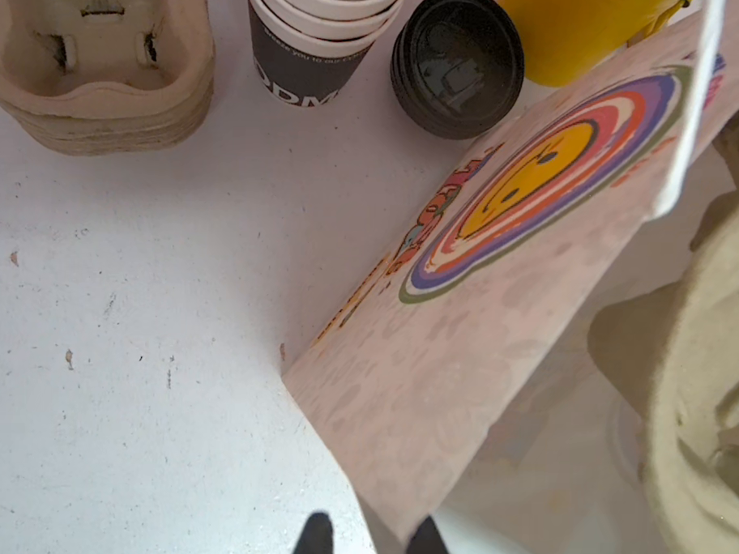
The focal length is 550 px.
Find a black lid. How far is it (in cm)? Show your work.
Location: (456, 61)
Opposite edges: (419, 125), (498, 6)
Span in the image = √((498 − 419)² + (125 − 6)²) = 143 px
Real span ≈ 10.1 cm
Depth = focal length × real span ÷ span in the image = 550 × 10.1 ÷ 143 = 38.8 cm
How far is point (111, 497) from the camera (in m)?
0.307
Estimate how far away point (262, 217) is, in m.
0.356
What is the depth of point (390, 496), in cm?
10.1
